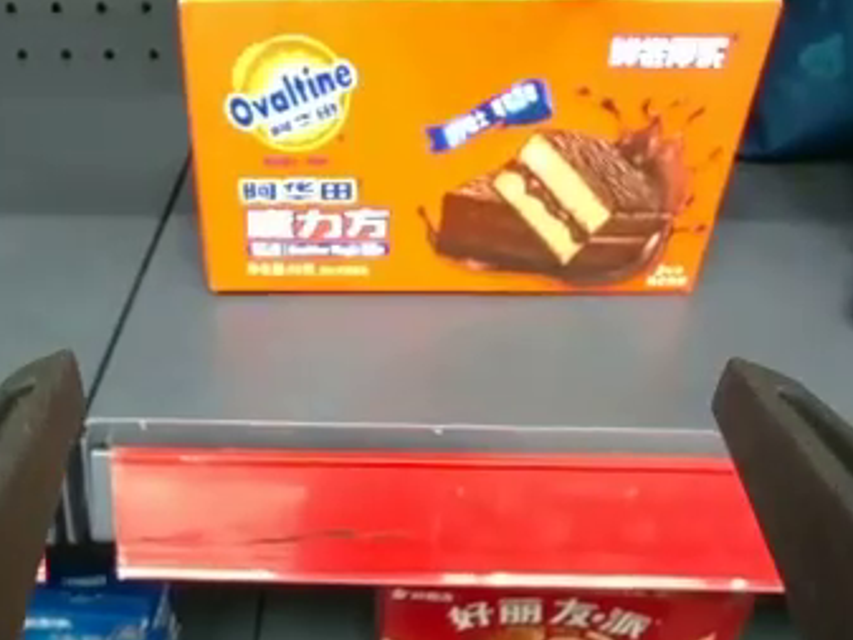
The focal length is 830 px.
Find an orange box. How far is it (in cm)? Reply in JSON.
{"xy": [469, 117], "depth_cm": 26.2}
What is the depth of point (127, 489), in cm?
24.8
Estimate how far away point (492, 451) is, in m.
0.254
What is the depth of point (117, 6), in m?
0.434
